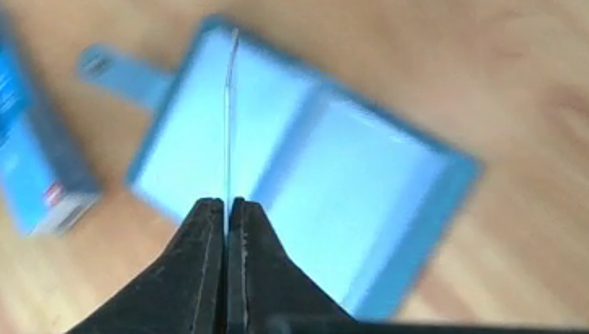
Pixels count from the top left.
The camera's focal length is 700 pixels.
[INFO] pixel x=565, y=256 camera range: 29.2 centimeters
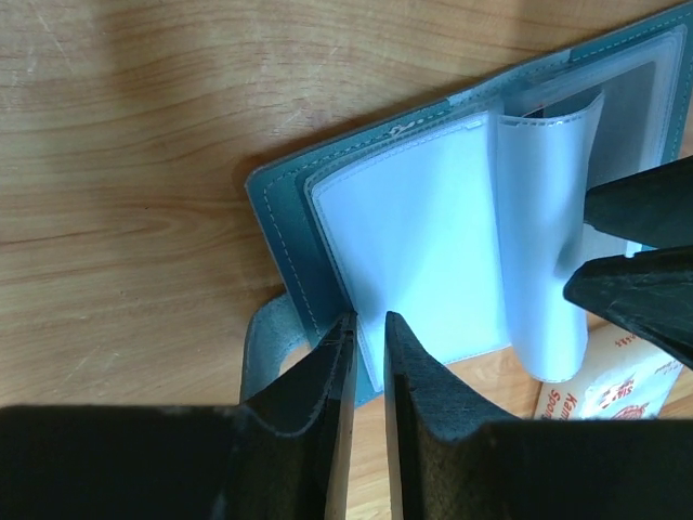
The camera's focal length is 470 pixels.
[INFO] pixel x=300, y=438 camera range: 4.4 centimeters
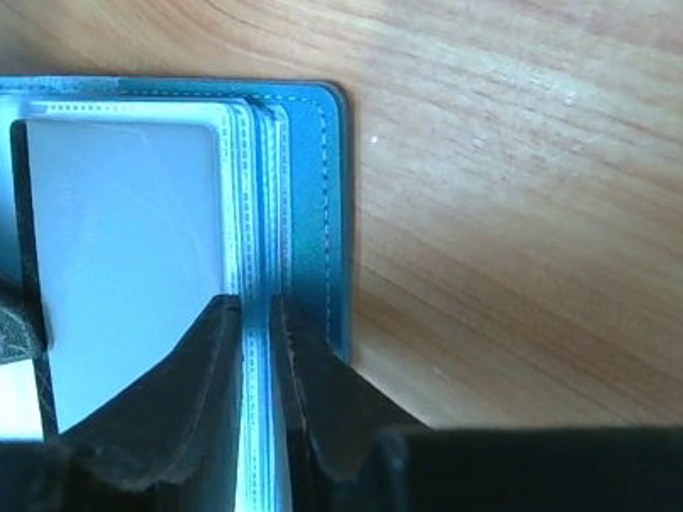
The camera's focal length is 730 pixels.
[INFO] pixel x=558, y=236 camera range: 11.9 centimeters
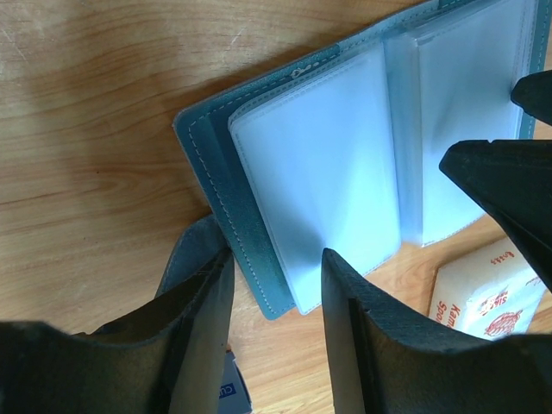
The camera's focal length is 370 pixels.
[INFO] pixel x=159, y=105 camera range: 11.2 centimeters
